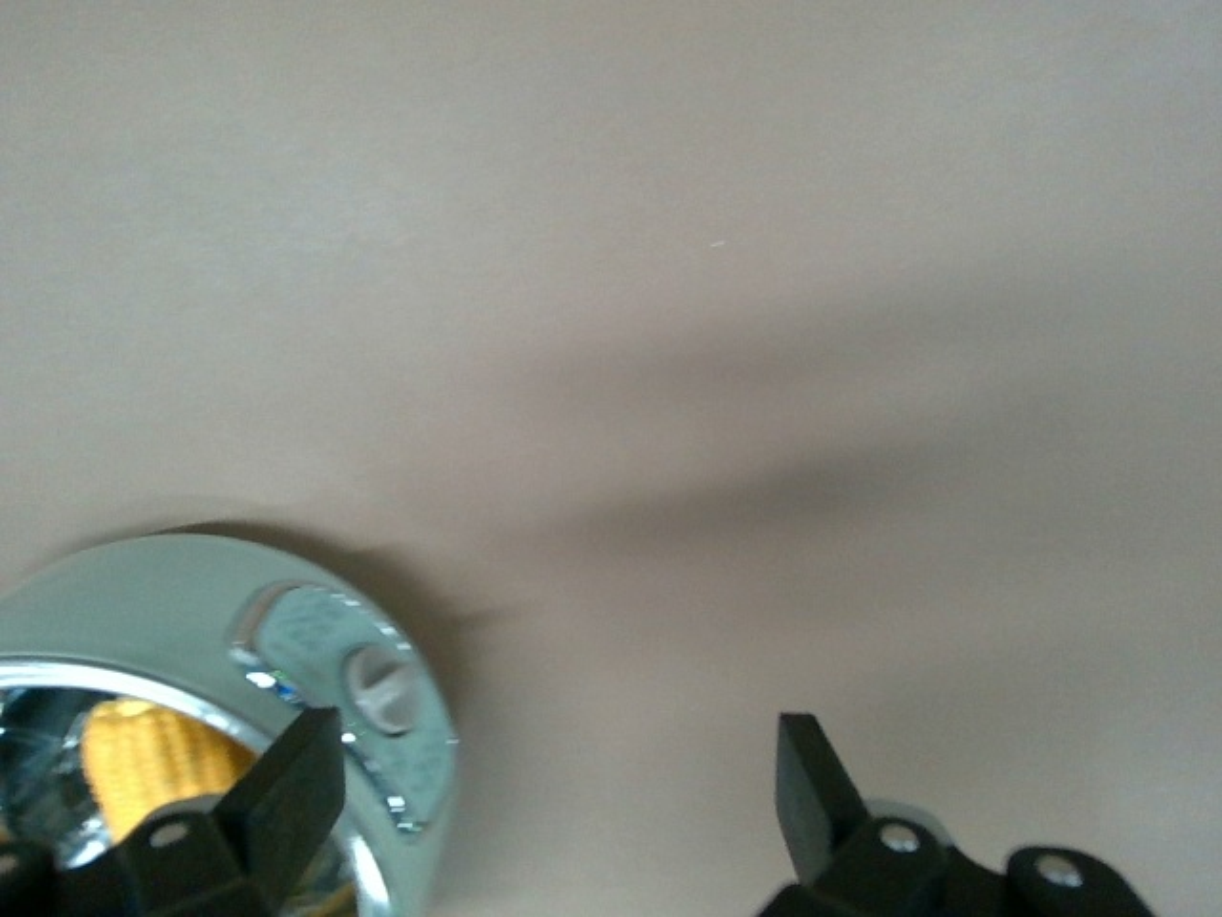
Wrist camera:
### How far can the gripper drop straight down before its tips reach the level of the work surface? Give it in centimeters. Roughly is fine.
About 22 cm.

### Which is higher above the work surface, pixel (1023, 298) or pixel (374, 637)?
Pixel (374, 637).

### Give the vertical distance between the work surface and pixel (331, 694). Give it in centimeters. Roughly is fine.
About 10 cm.

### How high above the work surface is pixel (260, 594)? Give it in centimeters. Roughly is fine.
About 7 cm.

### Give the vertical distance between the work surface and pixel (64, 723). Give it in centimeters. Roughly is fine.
About 4 cm.

